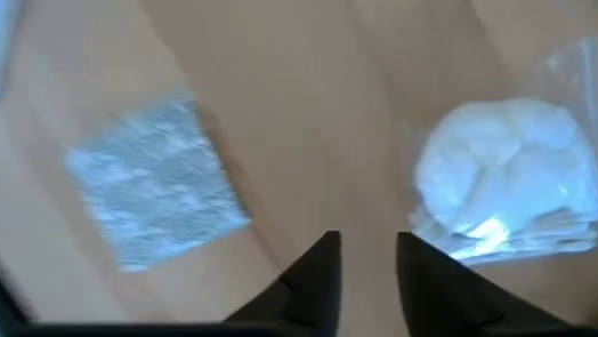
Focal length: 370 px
**Question:** How far left or right of the fingertips is the silvery blister pack at [156, 193] in cm? No need to be exact. Digits only. Positive means right.
**Answer:** -11

**Question:** So how far away from us is the silvery blister pack at [156, 193] in this picture in cm? No need to be exact. Digits only.
**Answer:** 21

